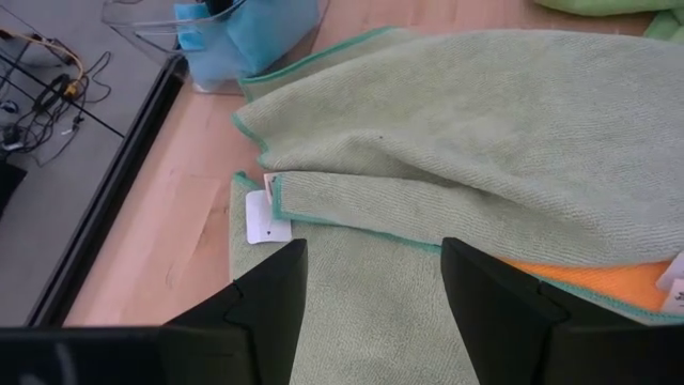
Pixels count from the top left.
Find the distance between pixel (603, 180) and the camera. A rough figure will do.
The camera is separated from pixel (603, 180) by 0.2 m.
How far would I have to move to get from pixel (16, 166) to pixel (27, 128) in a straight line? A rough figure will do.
The distance of pixel (16, 166) from pixel (27, 128) is about 0.3 m.
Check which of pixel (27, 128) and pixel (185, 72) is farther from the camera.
Out of pixel (27, 128) and pixel (185, 72), the one further from the camera is pixel (27, 128).
